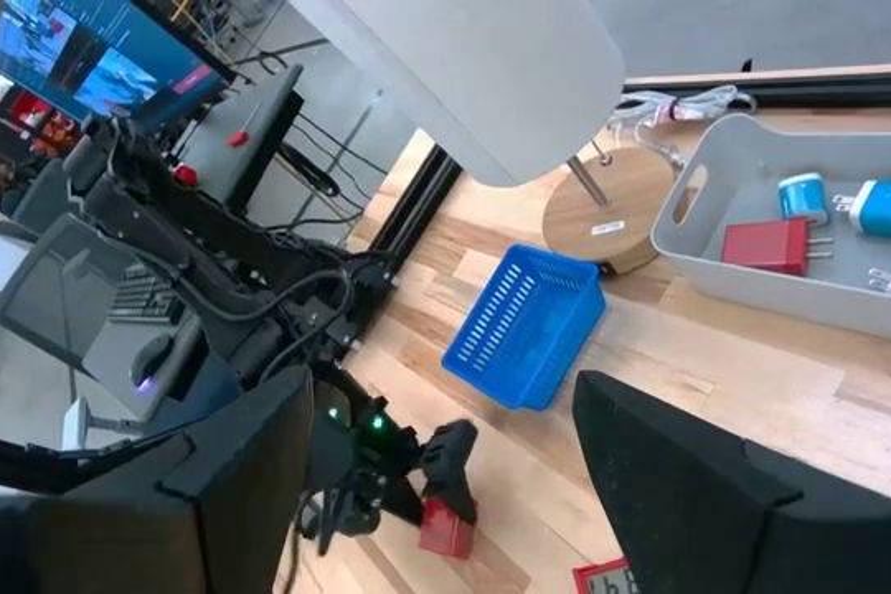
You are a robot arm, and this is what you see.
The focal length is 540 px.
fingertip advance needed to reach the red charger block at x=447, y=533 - 29.6 centimeters
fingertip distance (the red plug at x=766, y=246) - 42.7 centimeters
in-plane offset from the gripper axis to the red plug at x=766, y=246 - 28.3 centimeters to the right; 5.3 centimeters down
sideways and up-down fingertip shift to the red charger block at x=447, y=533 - 3.8 centimeters to the right; 32.6 centimeters down
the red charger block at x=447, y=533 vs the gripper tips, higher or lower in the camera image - lower
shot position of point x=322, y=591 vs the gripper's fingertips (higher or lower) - lower
